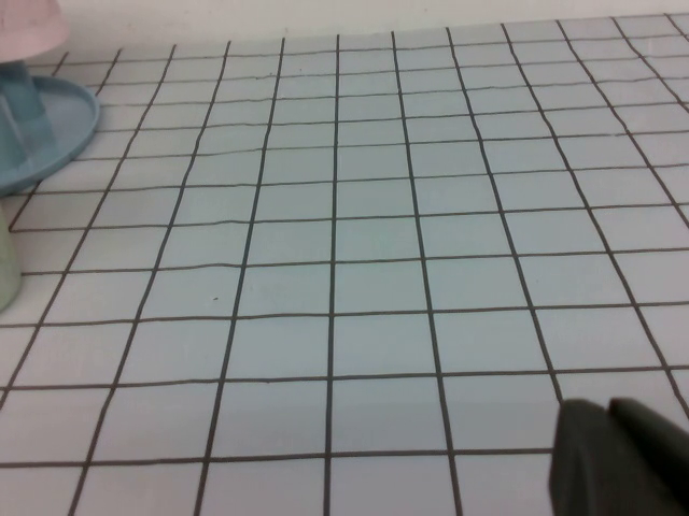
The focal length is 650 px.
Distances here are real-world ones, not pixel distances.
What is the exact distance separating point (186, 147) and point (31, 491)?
246 millimetres

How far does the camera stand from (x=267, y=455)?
25.5 centimetres

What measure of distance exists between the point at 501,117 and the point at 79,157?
281mm

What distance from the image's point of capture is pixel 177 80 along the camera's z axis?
0.504 m

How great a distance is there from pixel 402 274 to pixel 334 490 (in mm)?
123

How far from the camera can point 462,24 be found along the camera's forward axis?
22.10 inches

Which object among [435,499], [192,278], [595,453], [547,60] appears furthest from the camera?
[547,60]

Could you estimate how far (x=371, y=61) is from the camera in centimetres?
51.8

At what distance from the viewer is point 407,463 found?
250 mm

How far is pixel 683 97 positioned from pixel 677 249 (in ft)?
0.580

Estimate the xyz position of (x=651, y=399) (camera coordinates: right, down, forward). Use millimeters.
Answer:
(129, 55, 269)

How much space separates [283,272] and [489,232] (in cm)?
11.4

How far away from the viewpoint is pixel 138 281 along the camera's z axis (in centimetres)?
33.3

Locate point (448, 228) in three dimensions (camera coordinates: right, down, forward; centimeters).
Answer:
(6.2, -2.1, 35.8)

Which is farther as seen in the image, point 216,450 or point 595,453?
point 216,450

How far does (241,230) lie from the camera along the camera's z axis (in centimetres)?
36.2

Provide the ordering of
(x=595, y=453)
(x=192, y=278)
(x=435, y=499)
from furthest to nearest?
(x=192, y=278) > (x=435, y=499) > (x=595, y=453)

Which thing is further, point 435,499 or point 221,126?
point 221,126

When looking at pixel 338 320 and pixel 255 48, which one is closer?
pixel 338 320

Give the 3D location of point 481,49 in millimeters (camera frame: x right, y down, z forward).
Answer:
(117, -174, 527)

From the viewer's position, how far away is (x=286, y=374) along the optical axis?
0.934 feet

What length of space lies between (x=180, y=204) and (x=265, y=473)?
18.8cm

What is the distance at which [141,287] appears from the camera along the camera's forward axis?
1.082 ft
